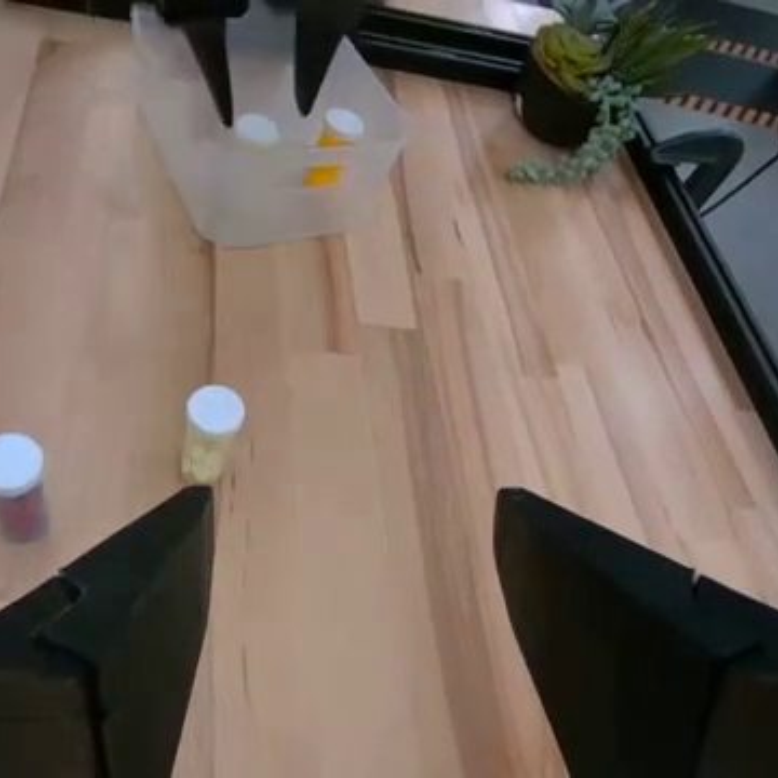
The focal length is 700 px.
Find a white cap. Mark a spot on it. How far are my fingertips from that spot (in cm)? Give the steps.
Where the fingertips would meet: pixel (365, 513), depth ≈ 10.9 cm
White cap: pixel (11, 454), depth ≈ 28.8 cm
Forward = object depth - fingertip depth = 28.8 - 10.9 = 17.9 cm
Right of the fingertips ≈ -12.8 cm
Down from the fingertips ≈ 0.7 cm
Total distance = √(forward² + right² + down²) = √(17.9² + (-12.8)² + 0.7²) = 22.0 cm
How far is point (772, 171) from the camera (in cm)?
242.8
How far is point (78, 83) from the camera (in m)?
0.53
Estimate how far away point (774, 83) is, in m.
2.79
